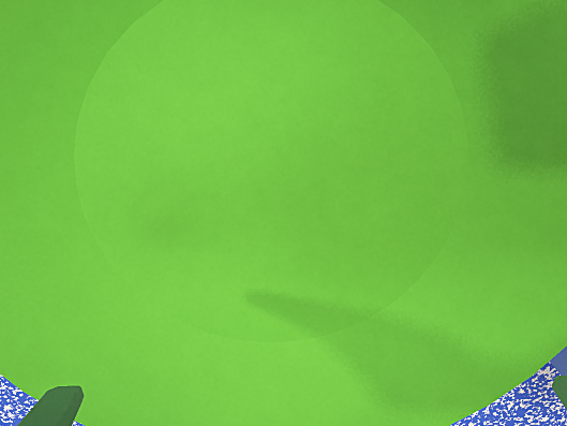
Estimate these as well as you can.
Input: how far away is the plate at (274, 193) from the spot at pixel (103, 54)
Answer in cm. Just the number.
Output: 6.1
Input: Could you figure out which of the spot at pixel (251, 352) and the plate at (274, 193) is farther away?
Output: spot at pixel (251, 352)
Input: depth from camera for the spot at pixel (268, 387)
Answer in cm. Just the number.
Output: 15.5
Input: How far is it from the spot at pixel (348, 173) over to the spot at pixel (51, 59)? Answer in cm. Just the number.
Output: 8.7
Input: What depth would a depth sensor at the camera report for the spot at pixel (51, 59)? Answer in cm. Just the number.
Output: 10.5
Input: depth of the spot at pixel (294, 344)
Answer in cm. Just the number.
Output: 15.4
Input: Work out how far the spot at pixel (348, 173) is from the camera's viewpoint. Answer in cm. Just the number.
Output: 12.5
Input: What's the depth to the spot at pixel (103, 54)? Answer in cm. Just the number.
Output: 10.8
